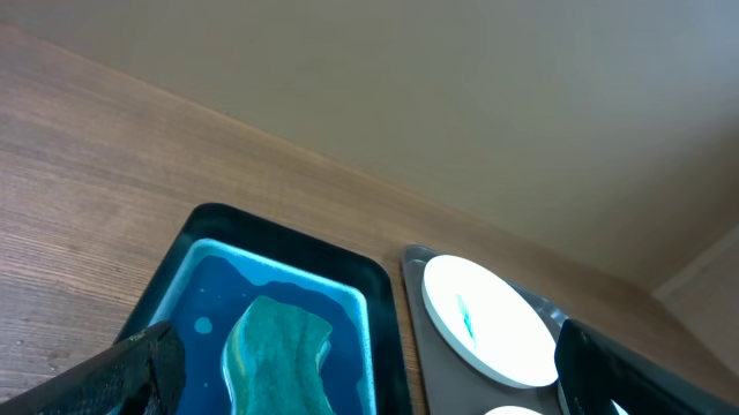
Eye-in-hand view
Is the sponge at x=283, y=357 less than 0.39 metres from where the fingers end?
yes

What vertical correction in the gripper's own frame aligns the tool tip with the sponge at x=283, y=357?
down: 0.124 metres

